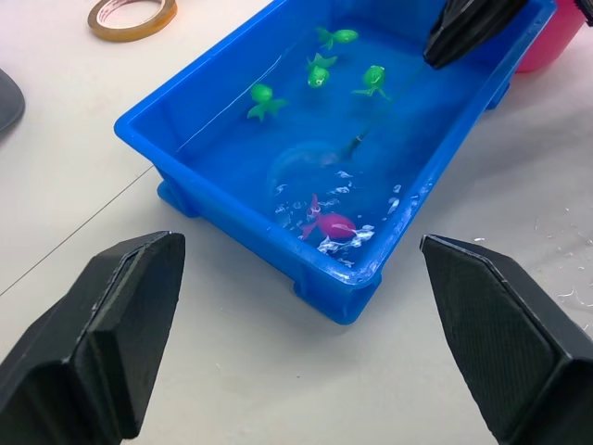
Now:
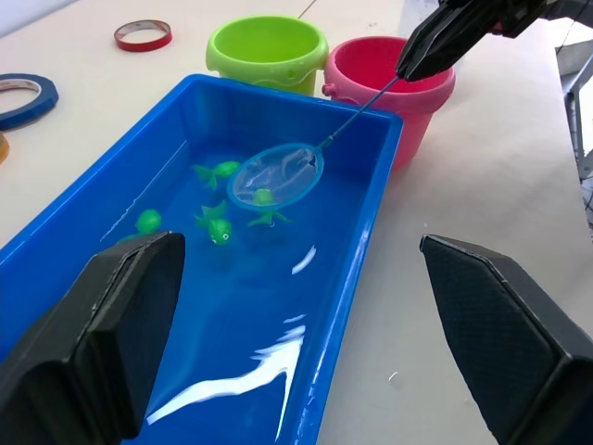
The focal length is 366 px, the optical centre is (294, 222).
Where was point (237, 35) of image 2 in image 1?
out of view
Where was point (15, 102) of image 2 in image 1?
out of view
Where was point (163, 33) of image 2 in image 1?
out of view
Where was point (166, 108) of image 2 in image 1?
out of view
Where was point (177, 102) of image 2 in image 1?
out of view
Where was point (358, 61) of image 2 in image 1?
out of view
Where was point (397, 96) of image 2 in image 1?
out of view
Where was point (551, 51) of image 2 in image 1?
out of view
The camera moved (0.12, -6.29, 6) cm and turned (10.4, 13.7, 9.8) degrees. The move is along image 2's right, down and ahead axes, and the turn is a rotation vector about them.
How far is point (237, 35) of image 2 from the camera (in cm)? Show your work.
Match in image 1: out of view, so can't triangulate
Estimated depth ≈ 34.4 cm
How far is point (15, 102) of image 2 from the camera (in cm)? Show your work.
Match in image 1: out of view, so can't triangulate
Estimated depth ≈ 40.5 cm
